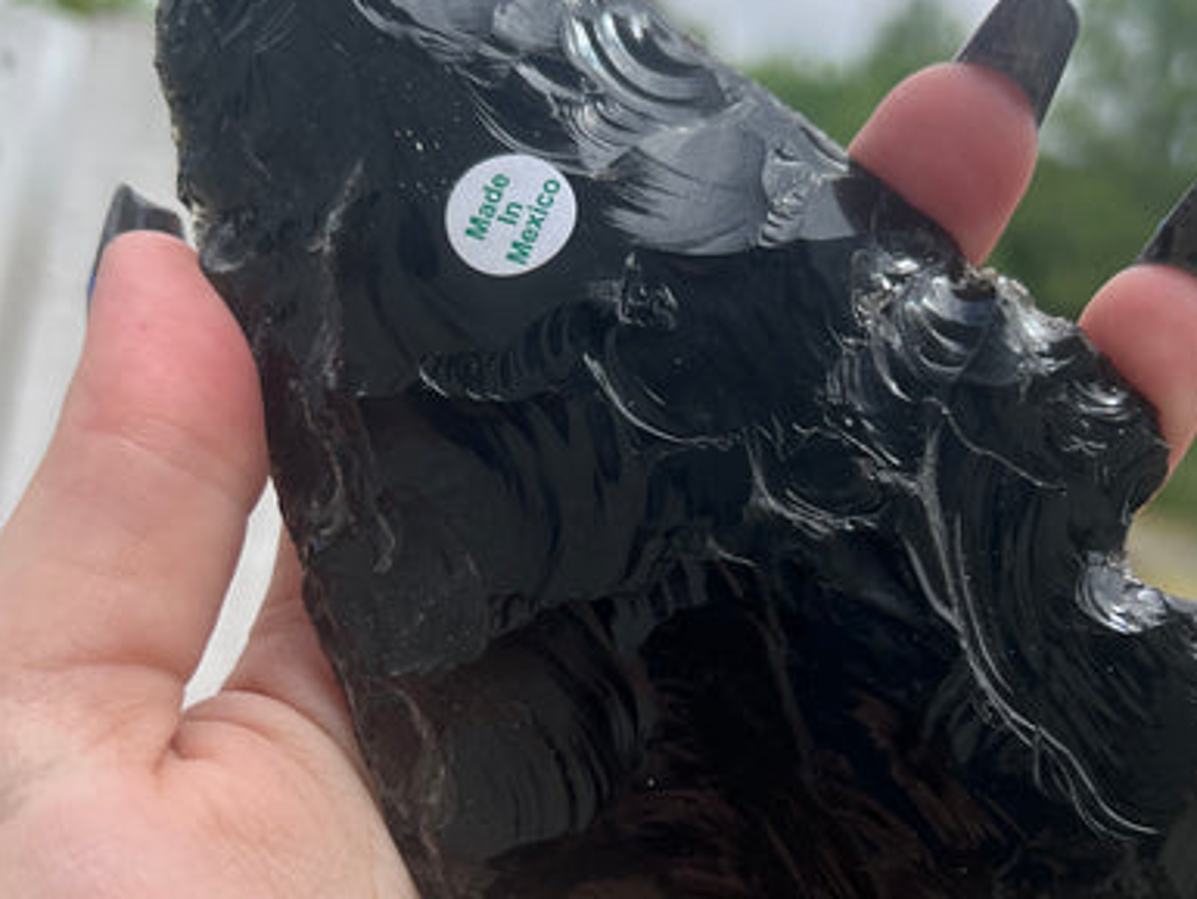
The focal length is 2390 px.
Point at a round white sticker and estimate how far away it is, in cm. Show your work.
Pixel: (511, 216)
Edge pixels: (449, 241), (570, 191)
Size in the image = sqrt((570 - 449)**2 + (241 - 191)**2) = 131 px
True size ~ 1.3 cm
Distance = focal length * true size / size in the image = 2390 * 1.3 / 131 = 23.7 cm
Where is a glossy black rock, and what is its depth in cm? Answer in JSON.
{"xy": [722, 561], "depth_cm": 23.0}
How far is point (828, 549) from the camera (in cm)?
23.0
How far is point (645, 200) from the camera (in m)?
0.24
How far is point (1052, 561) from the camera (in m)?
0.24
